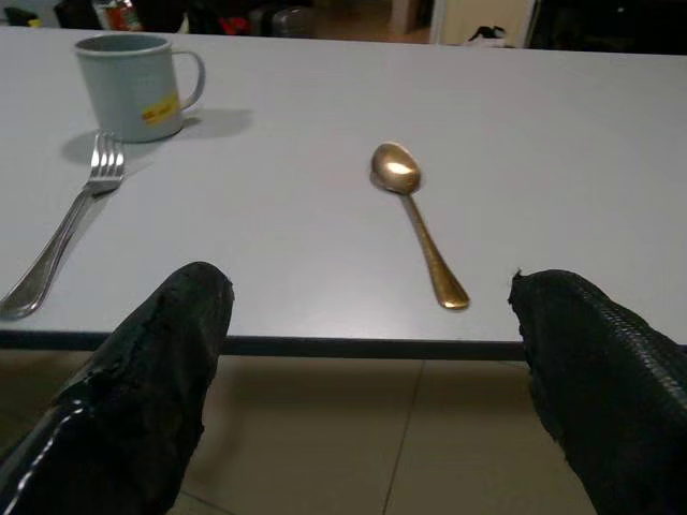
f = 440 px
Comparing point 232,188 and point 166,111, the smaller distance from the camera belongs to point 232,188.
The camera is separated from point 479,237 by 29.5cm.
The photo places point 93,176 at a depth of 33.8cm.
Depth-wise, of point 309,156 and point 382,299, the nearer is point 382,299.
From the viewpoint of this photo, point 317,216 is 31.2cm away.
